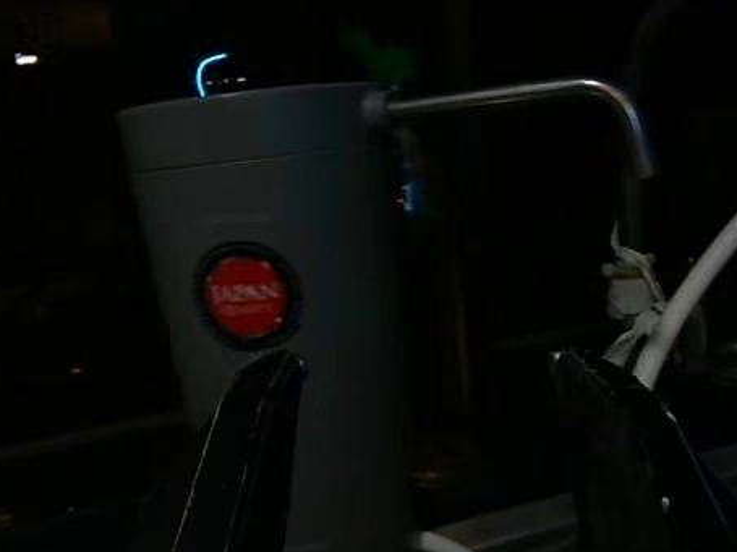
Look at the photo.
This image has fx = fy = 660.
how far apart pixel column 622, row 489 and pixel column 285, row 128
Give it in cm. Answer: 21.7
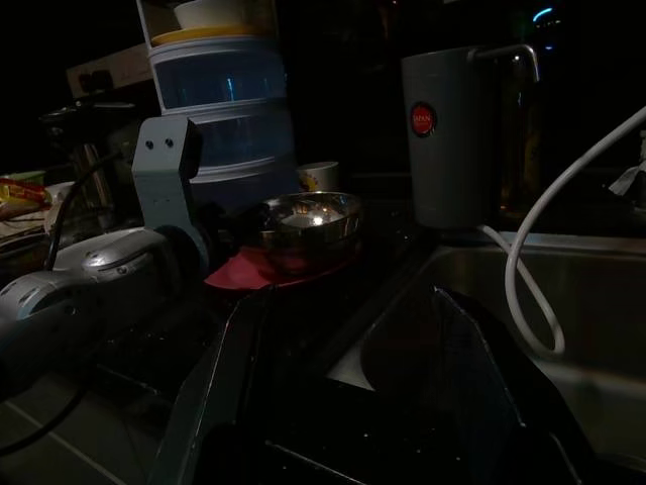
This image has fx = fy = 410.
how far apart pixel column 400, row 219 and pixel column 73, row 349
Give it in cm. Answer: 51.4
